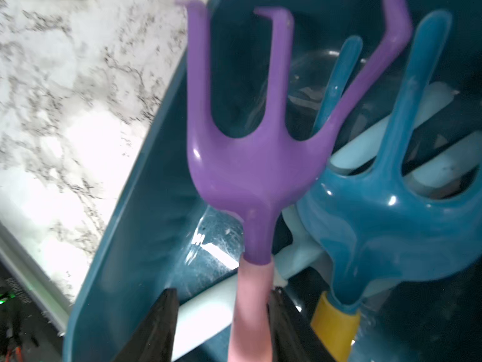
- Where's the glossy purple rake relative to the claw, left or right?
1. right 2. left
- 1
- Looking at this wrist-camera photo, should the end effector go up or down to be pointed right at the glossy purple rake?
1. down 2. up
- 2
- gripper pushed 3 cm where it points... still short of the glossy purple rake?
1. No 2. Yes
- 1
